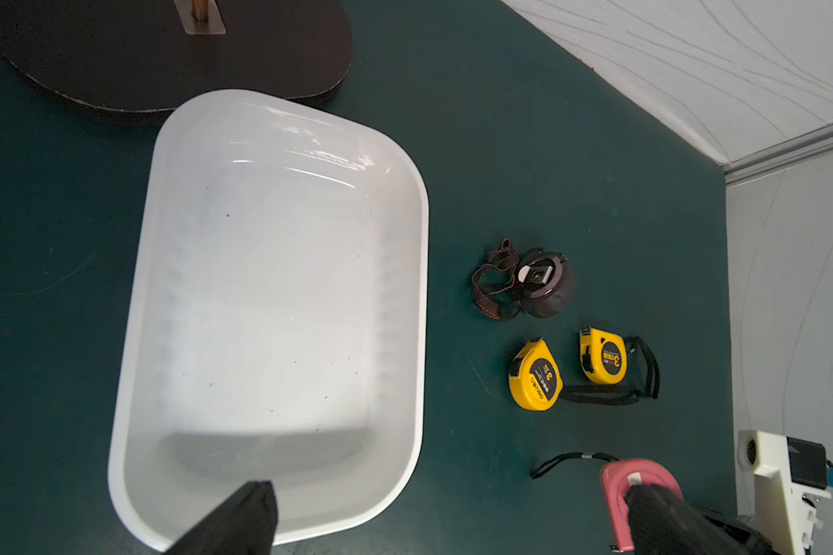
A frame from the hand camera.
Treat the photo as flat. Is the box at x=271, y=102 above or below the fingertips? above
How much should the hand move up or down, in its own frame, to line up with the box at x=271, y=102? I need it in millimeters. up by 83 mm
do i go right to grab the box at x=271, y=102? no
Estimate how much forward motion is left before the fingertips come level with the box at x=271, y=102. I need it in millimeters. approximately 204 mm
